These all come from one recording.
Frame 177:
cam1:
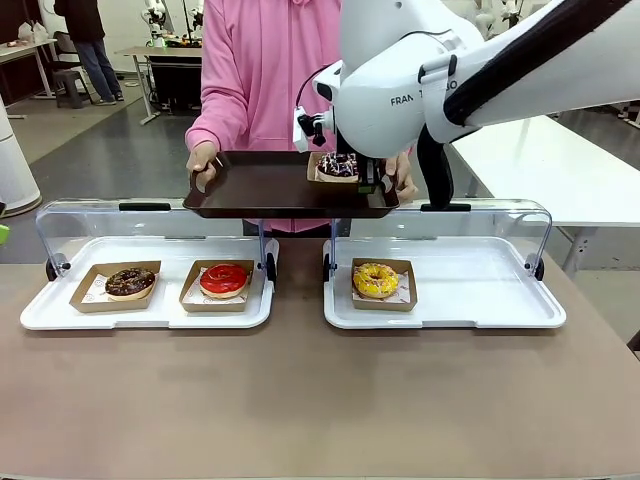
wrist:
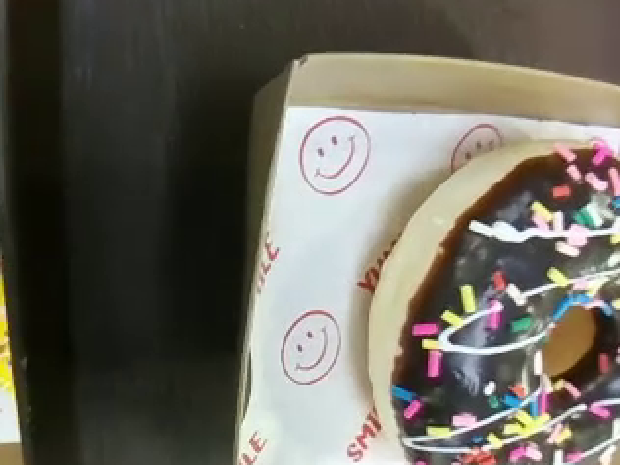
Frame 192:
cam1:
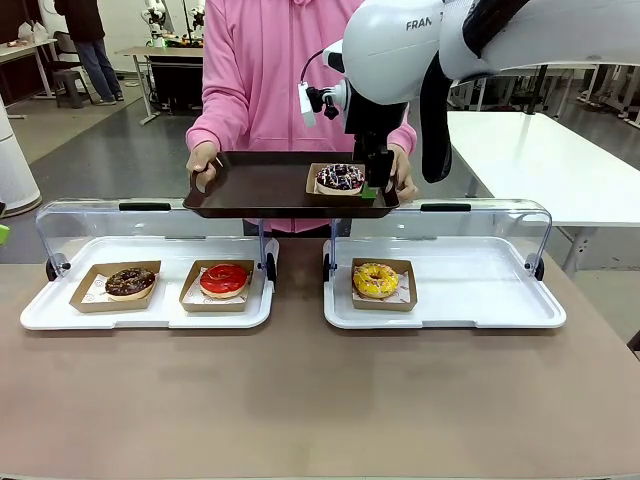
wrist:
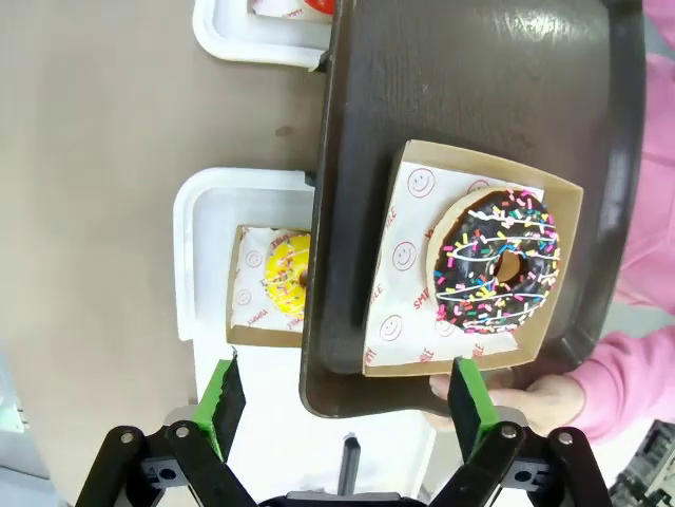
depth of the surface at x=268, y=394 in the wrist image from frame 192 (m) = 0.454
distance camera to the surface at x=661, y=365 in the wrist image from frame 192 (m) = 0.306
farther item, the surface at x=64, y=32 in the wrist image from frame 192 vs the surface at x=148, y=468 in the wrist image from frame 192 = surface at x=64, y=32 in the wrist image from frame 192
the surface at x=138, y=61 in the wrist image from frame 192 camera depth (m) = 0.306
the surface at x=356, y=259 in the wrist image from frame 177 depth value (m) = 0.172
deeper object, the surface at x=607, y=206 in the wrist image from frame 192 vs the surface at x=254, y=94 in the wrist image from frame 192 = surface at x=254, y=94 in the wrist image from frame 192
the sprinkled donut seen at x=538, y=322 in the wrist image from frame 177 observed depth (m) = 0.163
